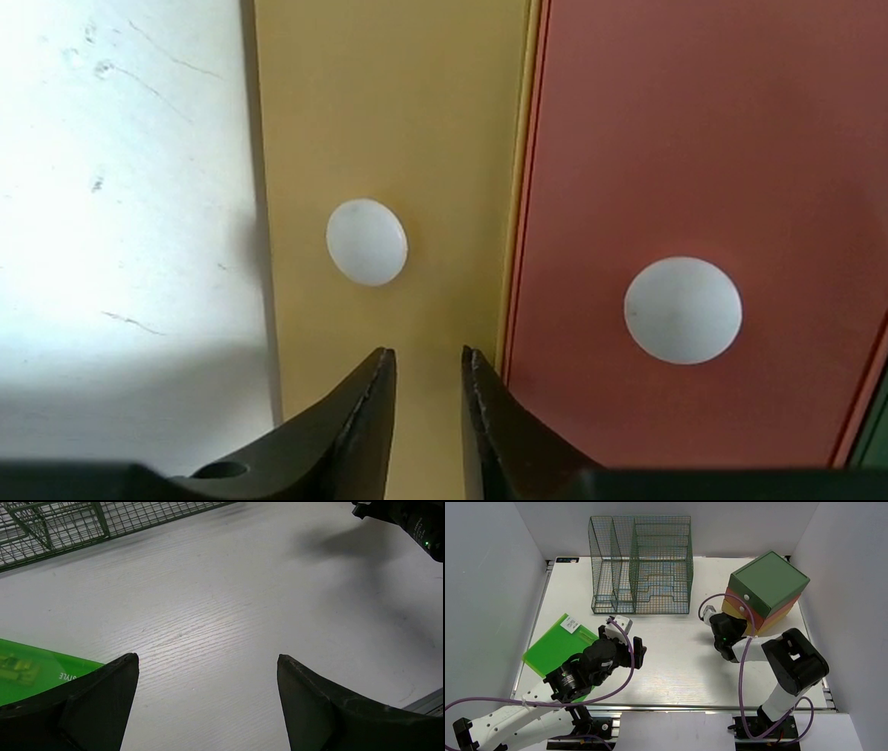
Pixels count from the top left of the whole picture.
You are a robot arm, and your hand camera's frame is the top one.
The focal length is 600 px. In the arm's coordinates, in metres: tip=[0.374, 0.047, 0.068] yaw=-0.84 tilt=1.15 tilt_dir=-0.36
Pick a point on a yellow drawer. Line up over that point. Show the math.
Yellow drawer: at (375, 89)
Spot straight below the gripper: (425, 361)
Offset right in the image ≈ 0.007 m (measured in the arm's xy plane; from this camera angle, the point appears left of the landing spot)
Offset up in the image ≈ 0.063 m
Image right, in the arm's axes = (cos(yaw), sin(yaw)) = (cos(-0.84), sin(-0.84)) = (0.667, -0.745)
Image up, in the arm's axes = (-sin(yaw), cos(yaw)) = (0.745, 0.667)
Move = offset right × image right + offset up × image up = 0.007 × (0.667, -0.745) + 0.063 × (0.745, 0.667) = (0.052, 0.037) m
Goal = tip + move = (0.374, 0.047) + (0.052, 0.037) = (0.426, 0.084) m
Length of the move = √(0.052² + 0.037²) = 0.064 m
Lined up before the move (within 0.02 m)? 0.064 ≥ 0.02, so no
